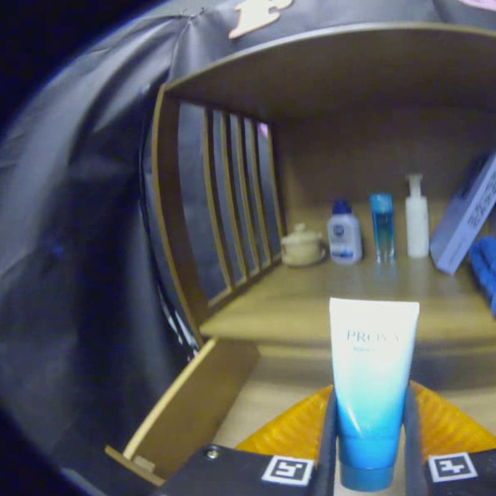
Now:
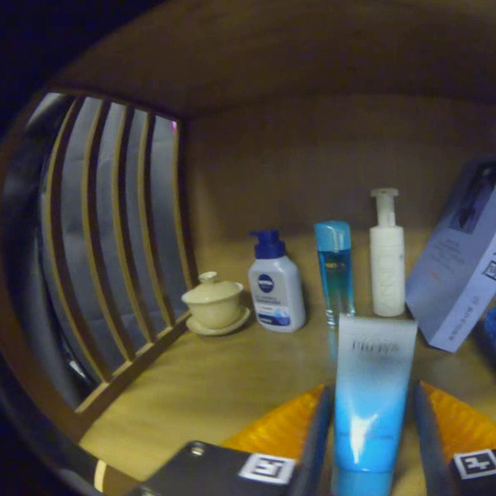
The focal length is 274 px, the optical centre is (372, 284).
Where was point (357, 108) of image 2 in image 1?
[396, 118]
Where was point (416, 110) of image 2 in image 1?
[437, 117]
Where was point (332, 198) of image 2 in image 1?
[382, 179]
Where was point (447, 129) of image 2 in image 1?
[460, 130]
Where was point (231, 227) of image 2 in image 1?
[312, 197]
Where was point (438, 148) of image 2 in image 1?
[454, 144]
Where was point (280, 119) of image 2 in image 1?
[343, 125]
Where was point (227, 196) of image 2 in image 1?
[310, 177]
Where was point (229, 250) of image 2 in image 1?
[310, 213]
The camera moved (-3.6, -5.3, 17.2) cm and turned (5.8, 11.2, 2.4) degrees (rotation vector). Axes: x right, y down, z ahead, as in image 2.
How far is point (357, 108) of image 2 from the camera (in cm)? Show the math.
Match in image 1: (396, 118)
Lens distortion: too large to triangulate
Depth by eye ≈ 28.3 cm
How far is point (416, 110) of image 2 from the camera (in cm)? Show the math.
Match in image 1: (437, 117)
Lens distortion: too large to triangulate
Depth by eye ≈ 29.0 cm
